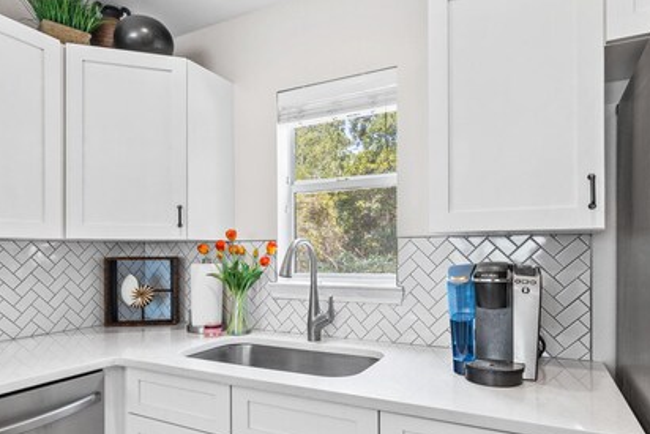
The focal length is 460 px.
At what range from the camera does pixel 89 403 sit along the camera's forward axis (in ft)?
5.14

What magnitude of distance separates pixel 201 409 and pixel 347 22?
1725 mm

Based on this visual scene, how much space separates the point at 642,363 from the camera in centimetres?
117

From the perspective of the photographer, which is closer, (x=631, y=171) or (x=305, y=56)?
(x=631, y=171)

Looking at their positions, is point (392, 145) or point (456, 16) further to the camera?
point (392, 145)

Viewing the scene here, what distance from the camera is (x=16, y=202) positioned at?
1.76 metres

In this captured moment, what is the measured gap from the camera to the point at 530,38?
145 centimetres

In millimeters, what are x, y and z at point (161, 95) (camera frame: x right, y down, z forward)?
(-739, -540, 2145)

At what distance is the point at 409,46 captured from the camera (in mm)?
2015

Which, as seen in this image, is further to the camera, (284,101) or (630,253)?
(284,101)

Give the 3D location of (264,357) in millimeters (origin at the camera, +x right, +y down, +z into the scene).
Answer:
(-270, 625, 2002)

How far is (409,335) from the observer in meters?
1.90

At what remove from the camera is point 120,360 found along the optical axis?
1648mm

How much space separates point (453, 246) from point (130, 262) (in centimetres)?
163

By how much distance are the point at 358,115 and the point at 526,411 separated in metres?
1.49

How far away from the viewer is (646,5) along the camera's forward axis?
1338 millimetres

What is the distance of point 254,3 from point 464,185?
1.49 meters

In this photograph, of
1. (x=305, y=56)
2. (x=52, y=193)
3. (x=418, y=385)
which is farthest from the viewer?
(x=305, y=56)

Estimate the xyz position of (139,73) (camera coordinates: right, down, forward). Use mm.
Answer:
(-823, -627, 2113)

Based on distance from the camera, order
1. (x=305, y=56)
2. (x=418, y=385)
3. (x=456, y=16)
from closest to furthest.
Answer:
(x=418, y=385) < (x=456, y=16) < (x=305, y=56)

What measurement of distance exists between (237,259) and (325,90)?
896 millimetres

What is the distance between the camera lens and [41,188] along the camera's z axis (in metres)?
1.86

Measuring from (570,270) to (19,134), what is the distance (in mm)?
2111
